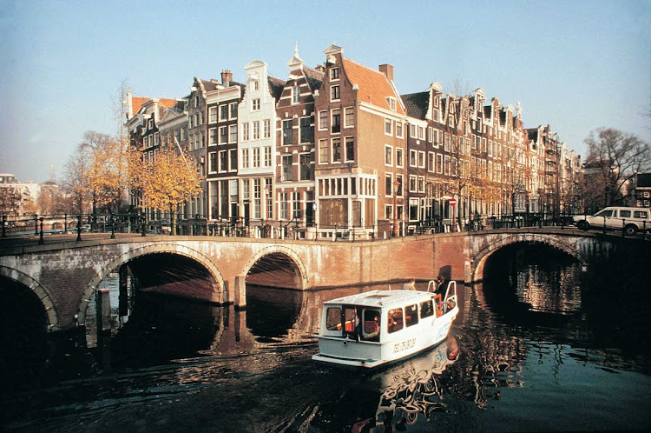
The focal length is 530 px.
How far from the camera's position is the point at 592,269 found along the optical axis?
33969 mm

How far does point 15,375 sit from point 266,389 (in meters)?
9.29

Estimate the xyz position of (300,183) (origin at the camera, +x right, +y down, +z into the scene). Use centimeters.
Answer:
(-214, -282, 4562)

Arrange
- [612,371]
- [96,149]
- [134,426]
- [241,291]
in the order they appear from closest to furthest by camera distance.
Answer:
[134,426] → [612,371] → [241,291] → [96,149]

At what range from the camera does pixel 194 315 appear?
28969mm

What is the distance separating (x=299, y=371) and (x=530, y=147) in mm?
71359

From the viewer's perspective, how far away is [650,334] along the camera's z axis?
23875 millimetres

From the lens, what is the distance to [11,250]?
21812 millimetres

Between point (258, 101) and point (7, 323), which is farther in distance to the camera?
point (258, 101)

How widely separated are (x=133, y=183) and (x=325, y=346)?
97.5 ft

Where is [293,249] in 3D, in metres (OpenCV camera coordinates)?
(-2.11, 2.23, 35.12)

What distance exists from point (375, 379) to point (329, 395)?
7.57 ft

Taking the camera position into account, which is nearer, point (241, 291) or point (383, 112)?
point (241, 291)

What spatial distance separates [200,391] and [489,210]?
175 feet

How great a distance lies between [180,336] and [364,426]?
1288 centimetres

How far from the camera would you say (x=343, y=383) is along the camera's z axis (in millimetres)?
16703

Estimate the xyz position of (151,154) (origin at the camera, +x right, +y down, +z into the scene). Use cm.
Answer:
(-2103, -750, 6372)

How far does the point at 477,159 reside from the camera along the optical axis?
5588 centimetres

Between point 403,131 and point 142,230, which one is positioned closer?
point 142,230

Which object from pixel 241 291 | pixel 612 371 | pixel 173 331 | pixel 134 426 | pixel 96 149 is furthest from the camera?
pixel 96 149

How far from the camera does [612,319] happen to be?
26859 millimetres

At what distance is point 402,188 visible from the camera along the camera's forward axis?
4809 centimetres

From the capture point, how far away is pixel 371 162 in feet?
144
